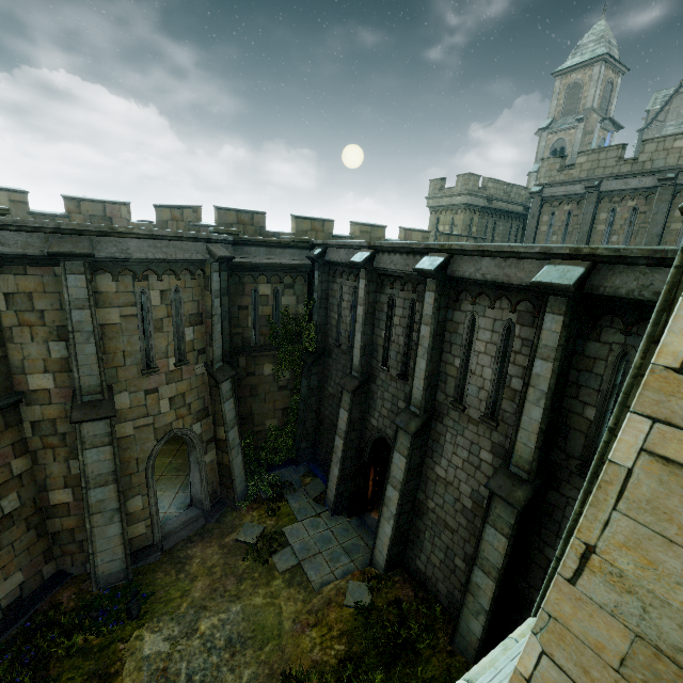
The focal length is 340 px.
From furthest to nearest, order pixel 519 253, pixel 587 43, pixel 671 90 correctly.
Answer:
pixel 671 90 → pixel 587 43 → pixel 519 253

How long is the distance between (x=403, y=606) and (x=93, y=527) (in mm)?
9152

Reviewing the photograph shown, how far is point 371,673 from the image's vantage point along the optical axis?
7.82m

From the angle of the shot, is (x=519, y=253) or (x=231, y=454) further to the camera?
(x=231, y=454)

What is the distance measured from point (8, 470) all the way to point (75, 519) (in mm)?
2399

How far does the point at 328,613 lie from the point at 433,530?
376 centimetres

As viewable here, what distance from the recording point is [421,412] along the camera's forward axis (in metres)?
9.79

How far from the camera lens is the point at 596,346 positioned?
6367 millimetres

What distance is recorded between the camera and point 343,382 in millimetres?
12750

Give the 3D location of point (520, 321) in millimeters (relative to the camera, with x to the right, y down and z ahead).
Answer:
(3963, -438, 7570)

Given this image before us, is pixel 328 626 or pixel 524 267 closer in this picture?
pixel 524 267

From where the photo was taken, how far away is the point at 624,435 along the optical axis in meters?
2.37

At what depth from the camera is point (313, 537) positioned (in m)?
12.4

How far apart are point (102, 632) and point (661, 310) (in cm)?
1350

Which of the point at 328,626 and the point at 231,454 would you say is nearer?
the point at 328,626

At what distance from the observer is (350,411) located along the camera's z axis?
12.5 metres

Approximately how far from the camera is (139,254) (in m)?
9.43

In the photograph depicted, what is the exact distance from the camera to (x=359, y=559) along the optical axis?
37.9 feet

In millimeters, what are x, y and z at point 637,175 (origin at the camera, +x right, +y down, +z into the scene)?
(15094, -8458, 17406)

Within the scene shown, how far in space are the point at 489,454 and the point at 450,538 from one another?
9.71 feet

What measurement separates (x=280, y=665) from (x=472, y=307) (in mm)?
10124

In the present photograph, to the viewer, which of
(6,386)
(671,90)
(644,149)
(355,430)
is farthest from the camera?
(671,90)

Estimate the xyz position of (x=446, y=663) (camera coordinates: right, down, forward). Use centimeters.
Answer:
(250, 766, 813)
